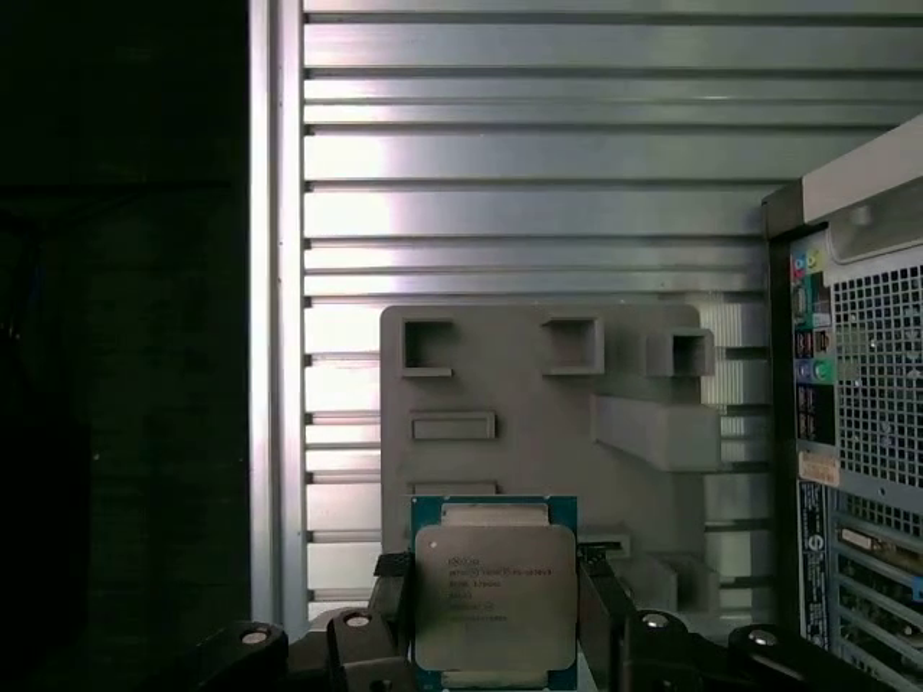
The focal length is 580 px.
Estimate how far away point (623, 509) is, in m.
0.386
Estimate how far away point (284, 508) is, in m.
0.386
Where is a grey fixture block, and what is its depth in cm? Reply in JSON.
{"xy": [674, 436], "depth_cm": 24.8}
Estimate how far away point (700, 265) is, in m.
0.400
